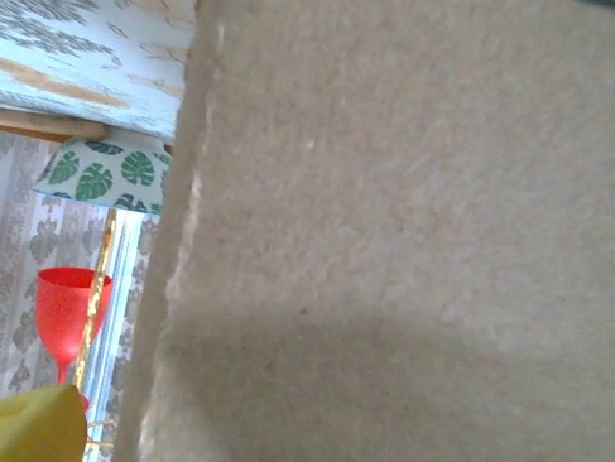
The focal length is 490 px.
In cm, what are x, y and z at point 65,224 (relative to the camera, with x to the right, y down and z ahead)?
(-37.6, -1.1, 73.9)

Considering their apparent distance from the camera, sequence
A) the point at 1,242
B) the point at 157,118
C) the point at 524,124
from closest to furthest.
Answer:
1. the point at 524,124
2. the point at 157,118
3. the point at 1,242

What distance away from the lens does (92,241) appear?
2.754 ft

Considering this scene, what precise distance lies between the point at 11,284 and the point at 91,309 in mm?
244

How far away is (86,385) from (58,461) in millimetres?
920

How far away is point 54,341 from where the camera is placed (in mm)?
549

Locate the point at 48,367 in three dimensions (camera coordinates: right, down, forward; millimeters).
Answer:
(-422, 224, 779)

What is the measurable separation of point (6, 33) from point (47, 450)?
9.6 cm

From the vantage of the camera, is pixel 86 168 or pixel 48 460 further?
pixel 86 168

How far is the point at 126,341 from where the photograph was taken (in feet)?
3.065

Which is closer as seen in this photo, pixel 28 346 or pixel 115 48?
pixel 115 48

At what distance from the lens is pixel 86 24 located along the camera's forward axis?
9.3cm

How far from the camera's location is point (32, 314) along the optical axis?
0.703 m

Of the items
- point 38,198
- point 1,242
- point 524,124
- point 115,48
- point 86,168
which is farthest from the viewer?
point 38,198

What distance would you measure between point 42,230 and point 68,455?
2.246ft

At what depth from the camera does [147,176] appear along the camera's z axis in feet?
1.091

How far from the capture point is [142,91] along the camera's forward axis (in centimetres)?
16.1

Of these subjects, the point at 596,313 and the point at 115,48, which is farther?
the point at 115,48

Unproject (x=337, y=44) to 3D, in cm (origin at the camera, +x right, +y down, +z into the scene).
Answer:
(0.3, -1.7, 4.6)

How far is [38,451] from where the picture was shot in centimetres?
7.6

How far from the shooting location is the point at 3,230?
0.597m

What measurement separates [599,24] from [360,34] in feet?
0.078

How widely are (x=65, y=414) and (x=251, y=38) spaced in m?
0.075
